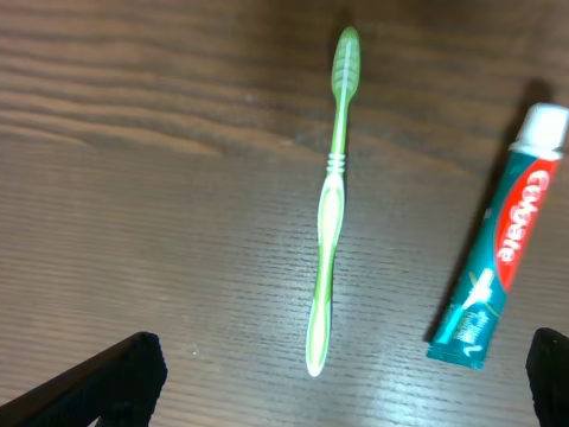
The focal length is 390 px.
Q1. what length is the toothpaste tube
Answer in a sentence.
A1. Physically, the toothpaste tube is about 0.141 m in length.

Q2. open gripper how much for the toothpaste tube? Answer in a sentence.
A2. The toothpaste tube is approximately 0.022 m in width.

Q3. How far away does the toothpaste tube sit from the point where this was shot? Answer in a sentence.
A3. The estimated depth of the toothpaste tube from the camera is 0.208 m.

